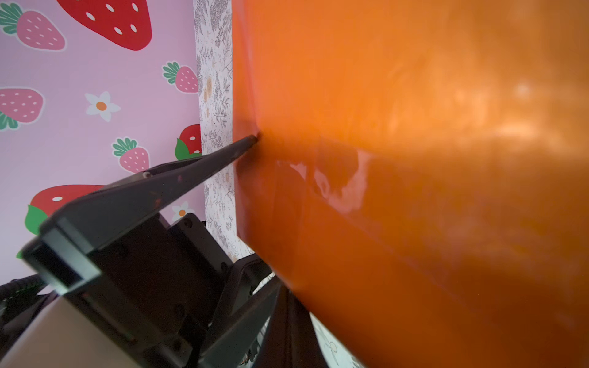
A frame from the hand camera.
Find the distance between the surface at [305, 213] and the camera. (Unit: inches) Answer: 2.8 inches.
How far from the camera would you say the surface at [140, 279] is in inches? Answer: 3.9 inches.
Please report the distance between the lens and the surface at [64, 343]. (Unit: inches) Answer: 3.1 inches.
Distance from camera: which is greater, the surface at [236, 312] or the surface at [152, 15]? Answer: The surface at [152, 15].
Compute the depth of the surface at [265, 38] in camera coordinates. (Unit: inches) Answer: 3.1 inches.
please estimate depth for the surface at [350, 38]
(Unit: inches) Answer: 1.8 inches.
